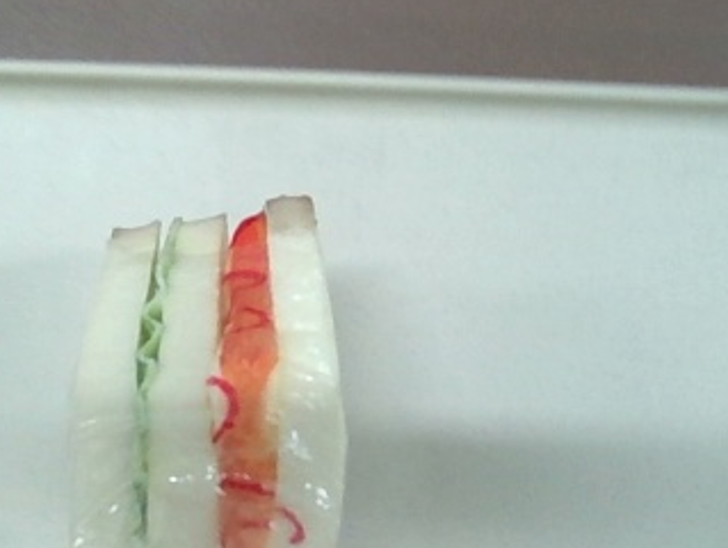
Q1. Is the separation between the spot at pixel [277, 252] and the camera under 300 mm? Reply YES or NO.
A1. YES.

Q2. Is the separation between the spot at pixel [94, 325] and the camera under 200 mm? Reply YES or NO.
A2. YES.

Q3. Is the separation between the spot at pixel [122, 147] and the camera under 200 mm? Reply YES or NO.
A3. NO.

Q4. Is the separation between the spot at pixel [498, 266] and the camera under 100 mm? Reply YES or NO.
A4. NO.

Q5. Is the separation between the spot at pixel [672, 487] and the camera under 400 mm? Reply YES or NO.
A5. YES.

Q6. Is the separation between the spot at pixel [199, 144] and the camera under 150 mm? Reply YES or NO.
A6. NO.

